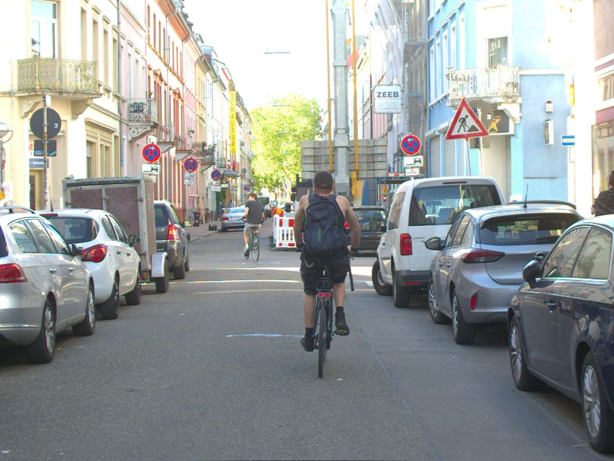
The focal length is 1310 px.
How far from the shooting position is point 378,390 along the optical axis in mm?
10822

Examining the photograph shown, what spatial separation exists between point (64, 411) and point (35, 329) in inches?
90.2

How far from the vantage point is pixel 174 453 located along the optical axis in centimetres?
806

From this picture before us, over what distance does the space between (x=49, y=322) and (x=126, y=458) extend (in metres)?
4.54

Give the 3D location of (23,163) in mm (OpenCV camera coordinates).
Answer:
(-8282, -1949, 38444)

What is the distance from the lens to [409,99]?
5133cm

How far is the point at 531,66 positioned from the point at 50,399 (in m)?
30.1

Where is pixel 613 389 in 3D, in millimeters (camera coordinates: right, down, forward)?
(1763, 907, 7566)

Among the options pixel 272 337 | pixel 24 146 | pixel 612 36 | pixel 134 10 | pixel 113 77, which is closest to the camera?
pixel 272 337

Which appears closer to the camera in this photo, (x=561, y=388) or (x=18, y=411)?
(x=561, y=388)

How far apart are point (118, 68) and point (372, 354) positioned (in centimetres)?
3504

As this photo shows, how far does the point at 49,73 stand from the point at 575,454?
104 ft

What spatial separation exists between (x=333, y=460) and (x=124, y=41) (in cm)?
4165

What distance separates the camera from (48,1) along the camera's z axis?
39082 millimetres

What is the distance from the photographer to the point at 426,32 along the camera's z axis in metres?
50.2

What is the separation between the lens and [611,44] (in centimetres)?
2315

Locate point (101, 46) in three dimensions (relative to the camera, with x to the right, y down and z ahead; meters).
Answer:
(-6.65, -5.90, 42.42)

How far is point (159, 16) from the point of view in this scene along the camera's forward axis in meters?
59.2

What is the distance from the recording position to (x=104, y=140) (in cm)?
4310

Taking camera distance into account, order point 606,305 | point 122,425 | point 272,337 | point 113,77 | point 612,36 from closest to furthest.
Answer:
point 606,305 < point 122,425 < point 272,337 < point 612,36 < point 113,77

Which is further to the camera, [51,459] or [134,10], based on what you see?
[134,10]

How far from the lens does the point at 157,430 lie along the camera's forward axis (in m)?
8.87

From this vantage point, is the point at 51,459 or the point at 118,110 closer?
the point at 51,459
